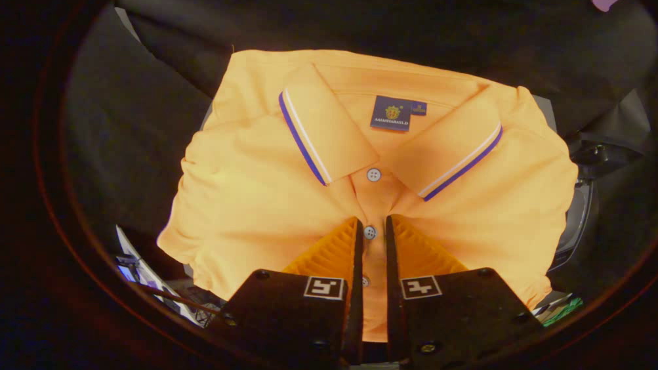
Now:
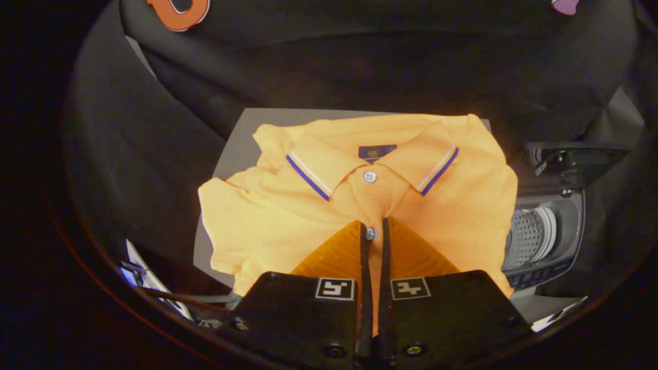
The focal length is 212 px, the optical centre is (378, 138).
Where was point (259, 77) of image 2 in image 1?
[254, 28]
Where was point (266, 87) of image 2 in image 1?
[260, 40]
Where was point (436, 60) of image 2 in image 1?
[461, 24]
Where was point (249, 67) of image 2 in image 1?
[244, 17]
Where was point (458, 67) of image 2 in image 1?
[483, 35]
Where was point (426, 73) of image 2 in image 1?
[447, 36]
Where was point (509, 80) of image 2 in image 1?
[531, 58]
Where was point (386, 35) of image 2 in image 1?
out of view
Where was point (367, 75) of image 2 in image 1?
[380, 31]
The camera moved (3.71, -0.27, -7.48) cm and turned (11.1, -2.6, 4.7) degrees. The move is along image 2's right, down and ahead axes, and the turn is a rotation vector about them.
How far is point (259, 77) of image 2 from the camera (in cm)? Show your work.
Same point in image 1: (254, 28)
Lens distortion: too large to triangulate
Depth by eye ≈ 58.5 cm
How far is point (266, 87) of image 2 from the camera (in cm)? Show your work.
Same point in image 1: (260, 40)
Lens distortion: too large to triangulate
Depth by eye ≈ 63.3 cm
